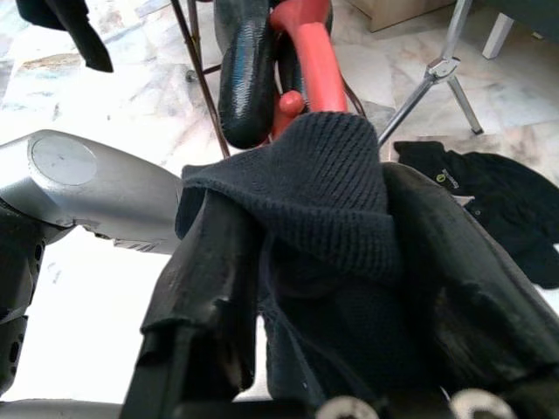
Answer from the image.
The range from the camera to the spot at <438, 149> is 94 centimetres.
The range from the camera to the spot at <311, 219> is 6 centimetres.
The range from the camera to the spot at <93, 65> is 72 centimetres.
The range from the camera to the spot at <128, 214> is 31 centimetres.
